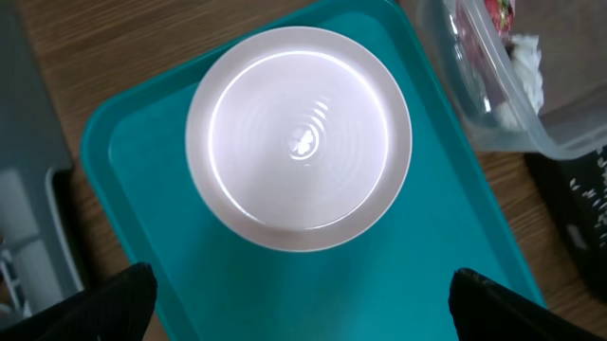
**Question:** Between point (180, 187) and point (145, 293), which is further from where the shot was taken?
1. point (145, 293)
2. point (180, 187)
**Answer:** 2.

**Question:** Need depth of point (137, 171) from the camera.
1. 0.17 meters
2. 0.27 meters
3. 0.11 meters
4. 0.41 meters
**Answer:** 2.

**Question:** What's the distance between point (508, 156) and point (526, 16)?
1. 0.13 meters
2. 0.19 meters
**Answer:** 1.

**Question:** How far does the camera sit from point (508, 156)?
1. 0.29 meters
2. 0.19 meters
**Answer:** 1.

**Question:** What's the distance from my viewpoint to point (526, 16)?
1. 0.60 meters
2. 0.20 meters
3. 0.41 meters
4. 0.29 meters
**Answer:** 4.

**Question:** From the camera, how far is point (164, 66)?
1. 0.27 meters
2. 0.07 meters
3. 0.55 meters
4. 0.13 meters
**Answer:** 1.

**Question:** Is the gap between the camera and point (450, 214) smaller than 0.1 meters?
1. No
2. Yes
**Answer:** 1.

